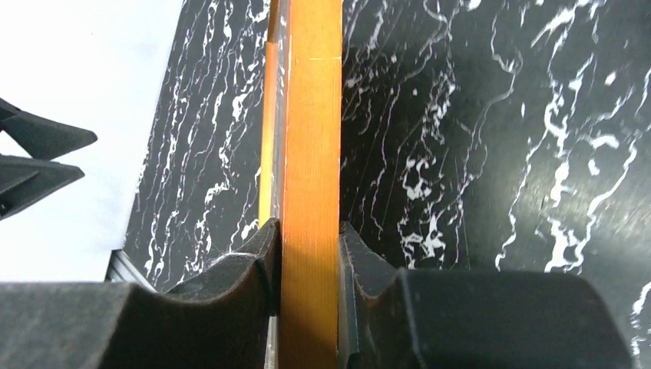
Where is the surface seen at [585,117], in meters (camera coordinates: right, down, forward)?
(0.202, -0.055, 0.256)

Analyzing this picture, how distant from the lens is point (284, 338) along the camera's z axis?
0.379 ft

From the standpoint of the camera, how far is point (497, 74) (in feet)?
0.974

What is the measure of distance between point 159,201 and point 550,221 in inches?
24.16

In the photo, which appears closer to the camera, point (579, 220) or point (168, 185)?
point (579, 220)

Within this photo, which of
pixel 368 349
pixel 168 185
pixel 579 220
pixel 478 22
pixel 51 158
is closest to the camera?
pixel 368 349

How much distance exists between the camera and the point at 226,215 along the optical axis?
1.650 ft

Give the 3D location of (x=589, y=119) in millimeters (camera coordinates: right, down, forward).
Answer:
(204, -53, 254)

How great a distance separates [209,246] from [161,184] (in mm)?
193

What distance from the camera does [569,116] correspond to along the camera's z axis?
0.860ft

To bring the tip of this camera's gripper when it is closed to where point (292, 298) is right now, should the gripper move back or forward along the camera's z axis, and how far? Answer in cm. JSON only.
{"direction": "back", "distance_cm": 3.2}

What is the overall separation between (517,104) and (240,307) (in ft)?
0.984

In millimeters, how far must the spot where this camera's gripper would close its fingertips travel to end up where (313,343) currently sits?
49

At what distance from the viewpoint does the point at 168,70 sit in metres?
0.655

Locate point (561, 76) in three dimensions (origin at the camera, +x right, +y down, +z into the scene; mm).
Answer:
(192, -91, 268)

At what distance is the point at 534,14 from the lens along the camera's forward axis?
0.930 feet

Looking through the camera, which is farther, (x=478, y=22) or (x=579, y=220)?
(x=478, y=22)

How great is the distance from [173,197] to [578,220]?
0.580 meters

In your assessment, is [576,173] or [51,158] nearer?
[576,173]

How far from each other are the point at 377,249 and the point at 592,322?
32.5 cm

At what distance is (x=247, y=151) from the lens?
489 millimetres

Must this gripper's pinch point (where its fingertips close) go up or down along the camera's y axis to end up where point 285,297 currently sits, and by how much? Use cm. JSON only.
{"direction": "down", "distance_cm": 2.1}

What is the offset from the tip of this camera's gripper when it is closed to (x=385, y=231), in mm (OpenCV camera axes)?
(70, 27, 197)

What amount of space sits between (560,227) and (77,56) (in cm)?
72.7

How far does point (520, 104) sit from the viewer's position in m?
0.284

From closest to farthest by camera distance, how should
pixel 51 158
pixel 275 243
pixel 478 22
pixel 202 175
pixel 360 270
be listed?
1. pixel 360 270
2. pixel 275 243
3. pixel 478 22
4. pixel 51 158
5. pixel 202 175

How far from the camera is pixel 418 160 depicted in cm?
33.3
